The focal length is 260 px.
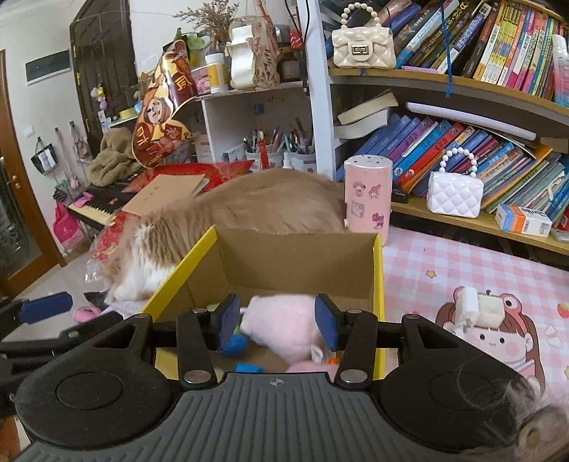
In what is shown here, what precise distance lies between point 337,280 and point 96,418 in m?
0.360

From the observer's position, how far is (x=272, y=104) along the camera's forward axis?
2.874ft

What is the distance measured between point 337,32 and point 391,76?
139mm

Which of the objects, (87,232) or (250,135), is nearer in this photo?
(250,135)

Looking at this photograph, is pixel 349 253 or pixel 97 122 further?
pixel 97 122

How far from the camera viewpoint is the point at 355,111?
52.2 cm

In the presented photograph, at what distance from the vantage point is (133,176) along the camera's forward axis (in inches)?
37.56

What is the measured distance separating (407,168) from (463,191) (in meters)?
0.147

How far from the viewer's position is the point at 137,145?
80.8 cm

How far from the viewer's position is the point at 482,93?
0.384 meters

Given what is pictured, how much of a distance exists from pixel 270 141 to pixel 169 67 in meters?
0.434

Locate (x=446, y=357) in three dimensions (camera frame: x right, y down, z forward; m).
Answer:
(0.049, 0.035, 0.059)

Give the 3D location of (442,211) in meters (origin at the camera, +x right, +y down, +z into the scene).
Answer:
(0.349, -0.051, 0.474)

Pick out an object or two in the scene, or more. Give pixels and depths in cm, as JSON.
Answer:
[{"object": "white charger", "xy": [477, 310], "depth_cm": 27.3}, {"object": "pink cylinder", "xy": [368, 193], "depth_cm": 42.7}, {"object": "pink plush", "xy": [284, 326], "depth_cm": 28.0}, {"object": "box", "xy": [290, 261], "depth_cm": 37.6}]

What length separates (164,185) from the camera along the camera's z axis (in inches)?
29.93

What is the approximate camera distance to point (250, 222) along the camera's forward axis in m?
0.463

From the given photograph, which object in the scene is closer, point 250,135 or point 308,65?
point 308,65

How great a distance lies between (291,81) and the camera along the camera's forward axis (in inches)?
23.24
